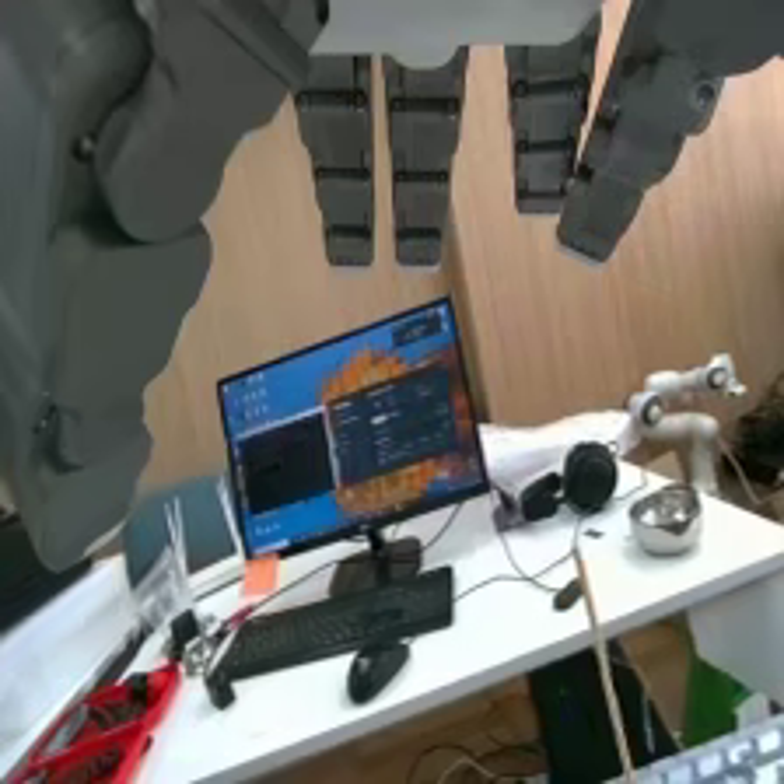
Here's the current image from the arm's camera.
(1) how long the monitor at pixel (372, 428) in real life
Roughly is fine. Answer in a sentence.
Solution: From one end to the other, the monitor at pixel (372, 428) is roughly 53cm.
